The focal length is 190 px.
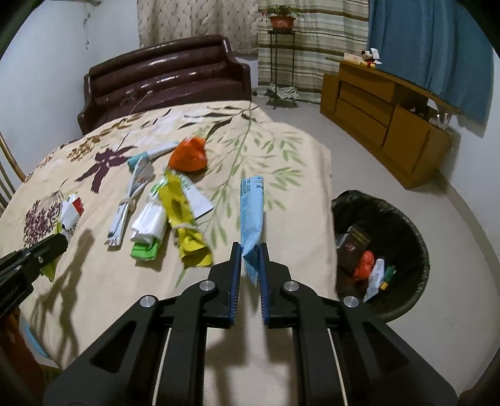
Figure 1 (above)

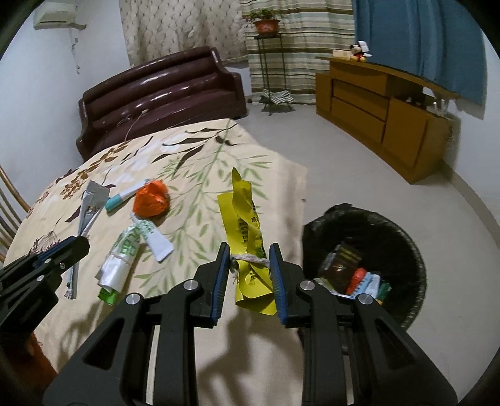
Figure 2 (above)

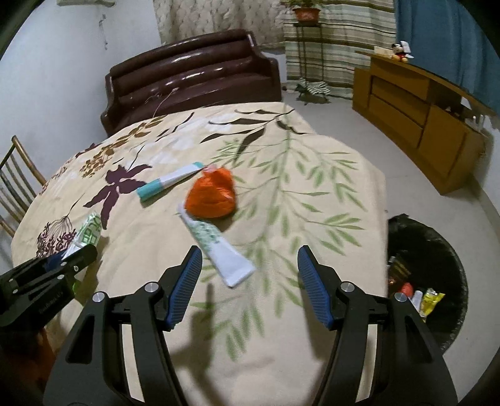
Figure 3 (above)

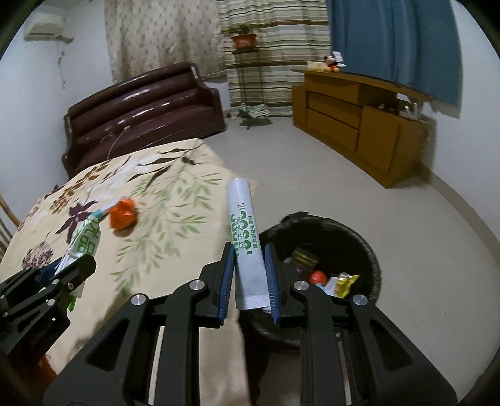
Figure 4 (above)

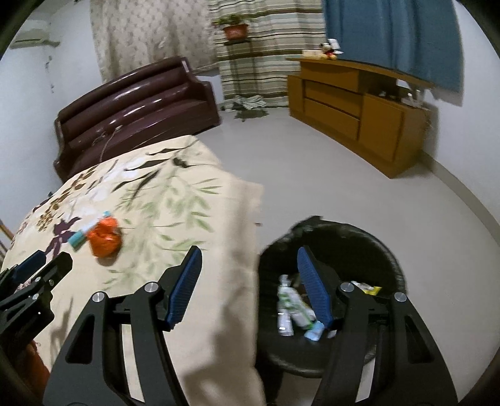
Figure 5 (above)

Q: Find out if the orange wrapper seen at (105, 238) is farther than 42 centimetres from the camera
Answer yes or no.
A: No.
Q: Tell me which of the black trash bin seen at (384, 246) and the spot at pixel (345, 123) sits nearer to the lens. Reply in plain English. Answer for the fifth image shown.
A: The black trash bin seen at (384, 246), by the look of it.
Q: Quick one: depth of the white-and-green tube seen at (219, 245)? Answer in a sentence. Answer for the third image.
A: The white-and-green tube seen at (219, 245) sits about 14.7 centimetres away.
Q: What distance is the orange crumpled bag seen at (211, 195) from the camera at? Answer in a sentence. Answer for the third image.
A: The depth is 15.2 centimetres.
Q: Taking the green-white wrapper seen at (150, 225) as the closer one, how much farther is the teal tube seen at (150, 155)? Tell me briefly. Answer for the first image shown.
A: Roughly 10.5 centimetres farther from the camera.
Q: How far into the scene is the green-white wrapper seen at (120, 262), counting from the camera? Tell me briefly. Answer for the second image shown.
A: Close to 14.8 centimetres.
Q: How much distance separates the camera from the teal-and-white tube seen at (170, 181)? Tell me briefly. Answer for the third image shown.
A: About 21.1 centimetres.
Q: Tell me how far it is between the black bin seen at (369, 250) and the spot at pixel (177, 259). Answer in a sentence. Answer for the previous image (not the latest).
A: They're about 29.9 centimetres apart.
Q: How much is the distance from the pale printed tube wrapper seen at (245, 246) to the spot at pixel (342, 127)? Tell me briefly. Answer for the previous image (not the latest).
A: Approximately 153.5 centimetres.
